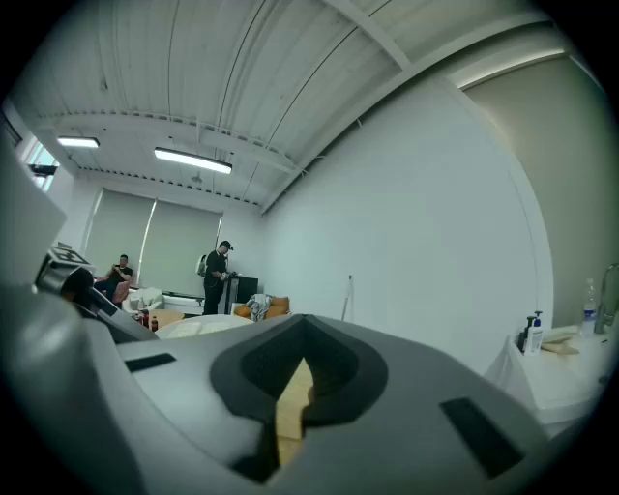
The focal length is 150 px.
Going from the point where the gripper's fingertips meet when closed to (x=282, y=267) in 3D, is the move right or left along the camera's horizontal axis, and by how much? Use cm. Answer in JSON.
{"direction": "left", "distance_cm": 39.8}

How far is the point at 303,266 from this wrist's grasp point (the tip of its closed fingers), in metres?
1.64

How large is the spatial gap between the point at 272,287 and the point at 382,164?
2.38 metres

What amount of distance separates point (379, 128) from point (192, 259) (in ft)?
13.17

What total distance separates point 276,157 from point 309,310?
207.8 cm

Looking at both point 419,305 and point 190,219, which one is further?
point 190,219

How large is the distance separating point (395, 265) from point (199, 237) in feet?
12.47

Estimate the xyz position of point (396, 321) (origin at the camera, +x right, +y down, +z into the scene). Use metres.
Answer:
(0.523, 0.456, 0.746)

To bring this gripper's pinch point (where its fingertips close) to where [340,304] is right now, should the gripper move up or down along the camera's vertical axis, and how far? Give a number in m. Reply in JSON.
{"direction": "down", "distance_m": 0.430}

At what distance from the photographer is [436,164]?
0.65 metres

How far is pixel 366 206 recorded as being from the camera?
1.10m

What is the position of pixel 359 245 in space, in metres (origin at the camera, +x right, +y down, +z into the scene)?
(0.389, -0.005, 1.097)

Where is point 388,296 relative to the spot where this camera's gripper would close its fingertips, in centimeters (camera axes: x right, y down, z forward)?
(50.5, 26.6, 72.1)

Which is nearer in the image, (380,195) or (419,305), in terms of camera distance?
(419,305)

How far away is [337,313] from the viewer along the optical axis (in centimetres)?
116.0

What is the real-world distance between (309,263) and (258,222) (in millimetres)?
2453

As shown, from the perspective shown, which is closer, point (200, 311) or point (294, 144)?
point (294, 144)

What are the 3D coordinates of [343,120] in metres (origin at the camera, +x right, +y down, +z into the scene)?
(0.353, -1.275, 1.197)

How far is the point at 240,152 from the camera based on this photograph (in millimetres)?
1663

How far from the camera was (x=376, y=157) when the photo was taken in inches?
41.21

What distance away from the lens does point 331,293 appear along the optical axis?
1265 millimetres

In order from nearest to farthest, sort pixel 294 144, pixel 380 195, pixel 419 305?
pixel 419 305
pixel 380 195
pixel 294 144

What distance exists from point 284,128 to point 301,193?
3.031 ft

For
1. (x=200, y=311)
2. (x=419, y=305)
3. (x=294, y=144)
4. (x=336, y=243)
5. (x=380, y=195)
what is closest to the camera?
(x=419, y=305)

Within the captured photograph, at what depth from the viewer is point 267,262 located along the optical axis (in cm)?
292.5

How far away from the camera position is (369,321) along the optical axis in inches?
35.16

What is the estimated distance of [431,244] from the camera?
0.66 m
